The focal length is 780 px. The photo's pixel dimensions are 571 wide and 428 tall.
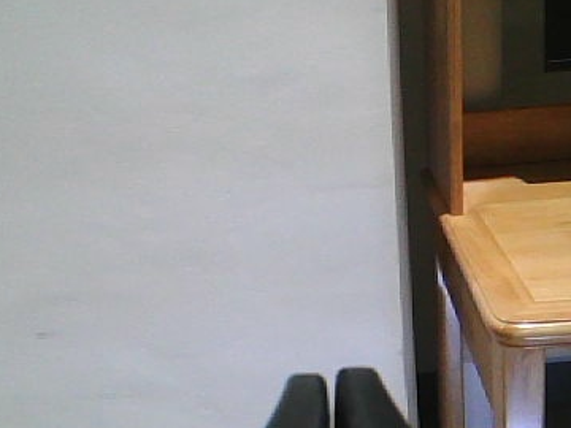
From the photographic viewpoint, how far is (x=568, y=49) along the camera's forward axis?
0.935m

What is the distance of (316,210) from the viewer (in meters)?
0.929

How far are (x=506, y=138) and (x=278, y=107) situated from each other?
0.391 meters

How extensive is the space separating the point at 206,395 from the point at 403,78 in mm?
502

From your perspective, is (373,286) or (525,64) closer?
(373,286)

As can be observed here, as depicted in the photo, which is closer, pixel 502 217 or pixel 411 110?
pixel 502 217

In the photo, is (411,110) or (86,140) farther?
(411,110)

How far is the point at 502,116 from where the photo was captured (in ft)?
3.615

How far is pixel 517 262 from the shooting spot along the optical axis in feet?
2.535

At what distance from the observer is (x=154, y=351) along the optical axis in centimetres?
99.4

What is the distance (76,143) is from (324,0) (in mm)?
321

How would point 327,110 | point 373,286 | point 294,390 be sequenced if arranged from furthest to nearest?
point 373,286
point 327,110
point 294,390

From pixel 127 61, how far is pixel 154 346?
352 millimetres

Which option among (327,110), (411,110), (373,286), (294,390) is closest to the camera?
(294,390)

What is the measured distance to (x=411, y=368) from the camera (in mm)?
1015

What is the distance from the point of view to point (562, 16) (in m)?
0.922

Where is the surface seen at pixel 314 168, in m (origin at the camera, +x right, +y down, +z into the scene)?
(0.035, -0.052, 0.913)

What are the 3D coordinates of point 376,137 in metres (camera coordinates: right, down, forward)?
(0.105, -0.088, 0.897)

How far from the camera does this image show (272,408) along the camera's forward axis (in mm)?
1014

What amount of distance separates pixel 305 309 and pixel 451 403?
0.375 meters

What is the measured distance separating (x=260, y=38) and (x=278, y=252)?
0.828ft

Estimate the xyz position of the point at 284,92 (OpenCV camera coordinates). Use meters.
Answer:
(0.000, -0.136, 0.886)

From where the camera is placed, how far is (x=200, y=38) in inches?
34.22
